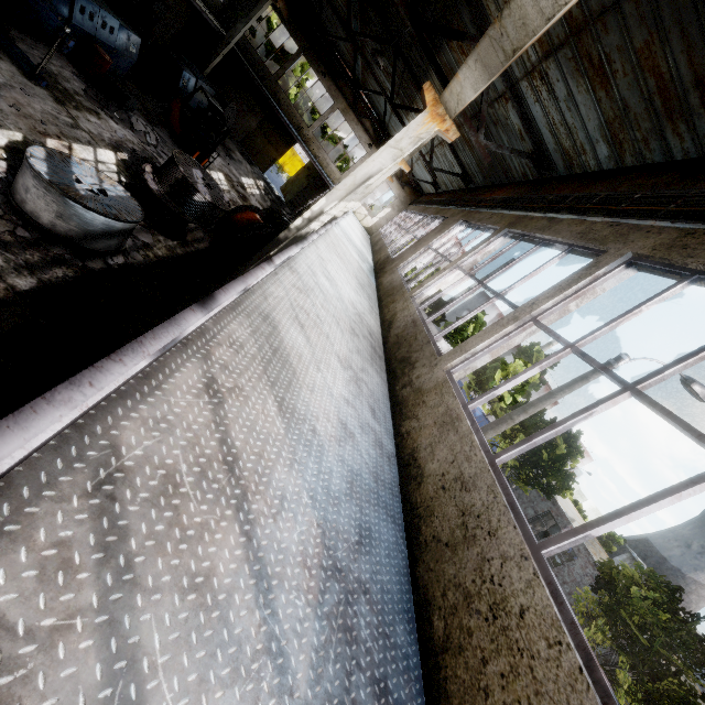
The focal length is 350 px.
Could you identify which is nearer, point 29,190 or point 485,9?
point 29,190

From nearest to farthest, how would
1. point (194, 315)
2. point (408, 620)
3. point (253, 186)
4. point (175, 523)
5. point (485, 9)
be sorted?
point (194, 315), point (175, 523), point (408, 620), point (485, 9), point (253, 186)

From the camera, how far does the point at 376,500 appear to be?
3029mm

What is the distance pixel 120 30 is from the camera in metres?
13.2

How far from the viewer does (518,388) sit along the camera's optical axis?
30.9 meters

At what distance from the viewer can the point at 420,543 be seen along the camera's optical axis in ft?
9.68

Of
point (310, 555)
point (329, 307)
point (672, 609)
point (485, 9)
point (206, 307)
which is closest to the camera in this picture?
point (206, 307)

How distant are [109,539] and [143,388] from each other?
689 mm

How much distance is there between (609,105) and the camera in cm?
591

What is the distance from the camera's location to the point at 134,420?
5.08 feet

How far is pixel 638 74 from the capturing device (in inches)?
201

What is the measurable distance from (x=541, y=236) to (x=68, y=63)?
1597 centimetres

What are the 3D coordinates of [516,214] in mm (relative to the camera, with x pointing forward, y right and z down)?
(8398, 3897, -3294)

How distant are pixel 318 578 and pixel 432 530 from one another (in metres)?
1.38

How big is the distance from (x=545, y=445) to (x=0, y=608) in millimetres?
27609

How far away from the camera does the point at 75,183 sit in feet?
22.8

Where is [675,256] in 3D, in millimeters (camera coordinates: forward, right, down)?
(3701, 3395, -1012)

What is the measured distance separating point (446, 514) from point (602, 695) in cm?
139

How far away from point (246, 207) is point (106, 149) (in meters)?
4.29

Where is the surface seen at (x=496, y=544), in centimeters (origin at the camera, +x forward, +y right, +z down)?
(254, 103, 138)

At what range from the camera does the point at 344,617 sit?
1.92m

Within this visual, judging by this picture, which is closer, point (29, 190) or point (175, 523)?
point (175, 523)

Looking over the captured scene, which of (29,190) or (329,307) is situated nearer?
(329,307)
